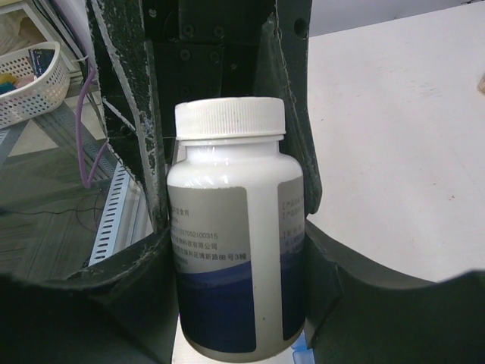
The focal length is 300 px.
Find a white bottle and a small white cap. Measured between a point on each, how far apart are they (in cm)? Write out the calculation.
White bottle: at (236, 189), depth ≈ 8.6 cm
Small white cap: at (231, 117), depth ≈ 8.7 cm
Offset across the image ≈ 2.2 cm
Depth offset = 8.7 − 8.6 = 0.1 cm
Straight-line distance = √(offset across the image² + depth offset²) = √(2.2² + 0.1²) = 2.2 cm
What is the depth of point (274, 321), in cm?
9.6
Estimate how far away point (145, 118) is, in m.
0.104
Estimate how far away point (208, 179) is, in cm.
8.8
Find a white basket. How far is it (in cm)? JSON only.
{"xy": [39, 98], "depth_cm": 72.2}
